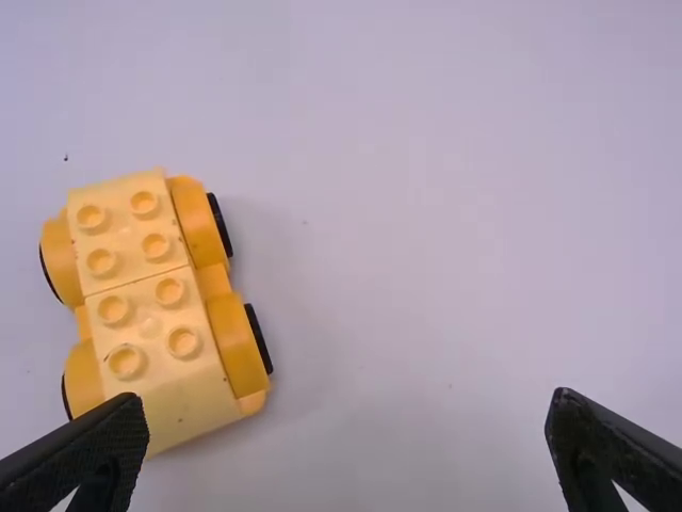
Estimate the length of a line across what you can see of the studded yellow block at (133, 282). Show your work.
True size ≈ 8.8 cm
Endpoints: (101, 184), (186, 440)
Size in the image = √((186 − 101)² + (440 − 184)²) = 270 px
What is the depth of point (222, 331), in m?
0.13
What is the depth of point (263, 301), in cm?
17.0
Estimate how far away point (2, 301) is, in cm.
15.6
